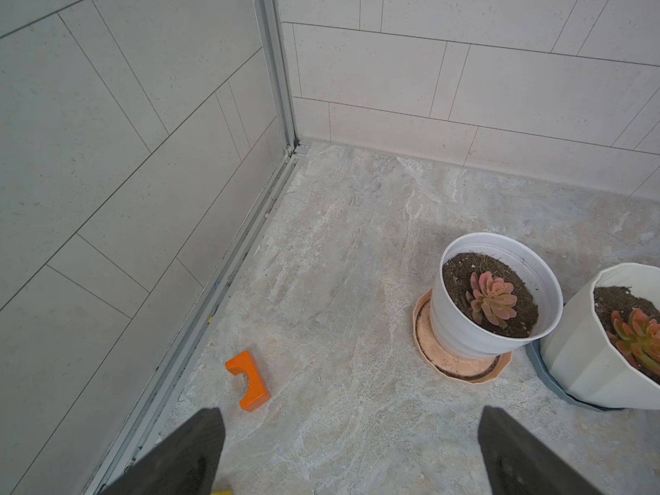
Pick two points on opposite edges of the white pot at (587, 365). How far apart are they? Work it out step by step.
Actual size ~ 14.8 cm
Edge pixels: (648, 265), (648, 408)
Size in the image = 408 - 265 = 143 px
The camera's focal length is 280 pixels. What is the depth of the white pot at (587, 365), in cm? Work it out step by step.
Distance from the camera = focal length * actual size / size in the image = 280 * 14.8 / 143 = 29.0 cm
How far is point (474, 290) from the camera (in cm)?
31.8
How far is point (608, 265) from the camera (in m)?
0.453
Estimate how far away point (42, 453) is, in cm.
27.6
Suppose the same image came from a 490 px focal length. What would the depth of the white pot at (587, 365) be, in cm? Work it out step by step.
Distance from the camera = focal length * actual size / size in the image = 490 * 14.8 / 143 = 50.7 cm
